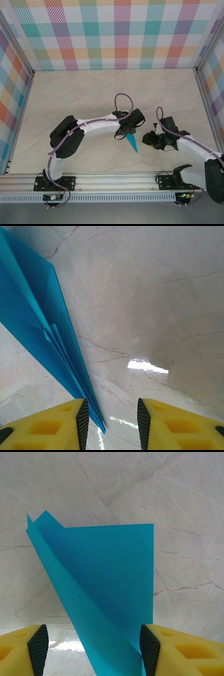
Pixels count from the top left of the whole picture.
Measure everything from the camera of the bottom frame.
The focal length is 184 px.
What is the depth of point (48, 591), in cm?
12.1
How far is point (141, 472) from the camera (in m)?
0.123
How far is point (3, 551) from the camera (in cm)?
11.5
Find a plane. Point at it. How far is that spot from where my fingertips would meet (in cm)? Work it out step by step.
Where the fingertips would meet: pixel (93, 633), depth ~ 9.3 cm
Plane: pixel (104, 578), depth ~ 12.4 cm
Forward = object depth - fingertip depth = 12.4 - 9.3 = 3.1 cm
Right of the fingertips ~ 0.7 cm
Down from the fingertips ~ -2.6 cm
Straight-line distance = sqrt(forward**2 + right**2 + down**2) = sqrt(3.1**2 + 0.7**2 + (-2.6)**2) = 4.1 cm
